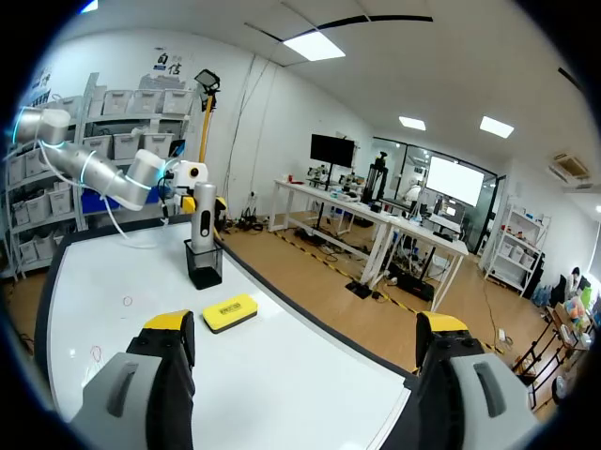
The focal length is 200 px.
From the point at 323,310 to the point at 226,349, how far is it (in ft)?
4.41

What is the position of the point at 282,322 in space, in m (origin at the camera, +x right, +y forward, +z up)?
(-0.047, 0.370, -0.190)

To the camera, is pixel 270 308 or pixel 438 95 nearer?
pixel 270 308

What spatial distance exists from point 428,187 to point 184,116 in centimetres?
250.1

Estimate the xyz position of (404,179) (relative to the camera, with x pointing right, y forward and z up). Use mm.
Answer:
(2804, 4998, 1419)

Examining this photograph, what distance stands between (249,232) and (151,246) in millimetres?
2180

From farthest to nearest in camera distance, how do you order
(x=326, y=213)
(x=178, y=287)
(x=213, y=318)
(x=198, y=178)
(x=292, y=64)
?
1. (x=326, y=213)
2. (x=292, y=64)
3. (x=198, y=178)
4. (x=178, y=287)
5. (x=213, y=318)

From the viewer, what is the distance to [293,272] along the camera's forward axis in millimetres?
1970

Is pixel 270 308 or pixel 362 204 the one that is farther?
pixel 362 204

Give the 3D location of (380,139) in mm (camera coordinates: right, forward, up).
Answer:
(2226, 5116, 2668)

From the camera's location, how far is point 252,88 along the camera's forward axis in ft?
7.50

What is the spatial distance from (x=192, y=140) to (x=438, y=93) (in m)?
3.58

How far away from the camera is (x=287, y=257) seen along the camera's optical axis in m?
2.23

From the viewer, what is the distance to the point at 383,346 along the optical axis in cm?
119.6

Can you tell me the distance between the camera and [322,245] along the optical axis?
8.976 ft

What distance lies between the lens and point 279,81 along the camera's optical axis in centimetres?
253.9

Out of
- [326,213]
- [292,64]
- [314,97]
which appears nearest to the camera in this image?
[292,64]

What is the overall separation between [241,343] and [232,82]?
2.95 metres

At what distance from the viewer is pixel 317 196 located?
212.9cm

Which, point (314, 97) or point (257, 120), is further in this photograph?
point (314, 97)

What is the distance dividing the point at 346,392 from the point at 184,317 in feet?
0.97

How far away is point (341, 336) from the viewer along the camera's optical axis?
1.200 feet

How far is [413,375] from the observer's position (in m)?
0.26
